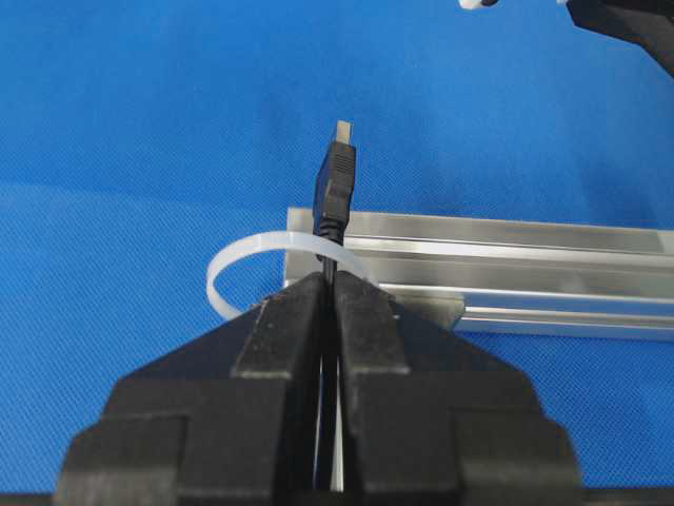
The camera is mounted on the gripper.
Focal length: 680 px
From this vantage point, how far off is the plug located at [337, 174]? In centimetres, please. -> Roughly 15.6 cm
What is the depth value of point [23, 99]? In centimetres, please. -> Roughly 28.0 cm
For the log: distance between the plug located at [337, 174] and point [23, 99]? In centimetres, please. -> Roughly 18.3 cm
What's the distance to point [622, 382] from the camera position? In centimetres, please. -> Roughly 23.4 cm
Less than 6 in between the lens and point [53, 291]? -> Nope
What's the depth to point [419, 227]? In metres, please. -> Roughly 0.225 m
